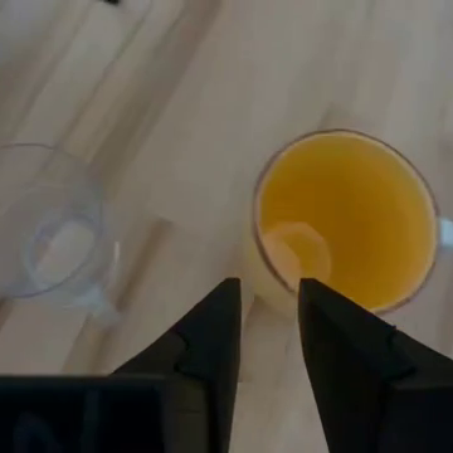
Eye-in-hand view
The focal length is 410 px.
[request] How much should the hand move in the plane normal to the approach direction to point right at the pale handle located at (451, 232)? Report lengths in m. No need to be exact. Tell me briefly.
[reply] The gripper should go 0.15 m right and 0.05 m down.
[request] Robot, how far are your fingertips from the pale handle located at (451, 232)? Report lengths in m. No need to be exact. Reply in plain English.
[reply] Straight-line range from the fingertips to the pale handle located at (451, 232): 0.24 m.
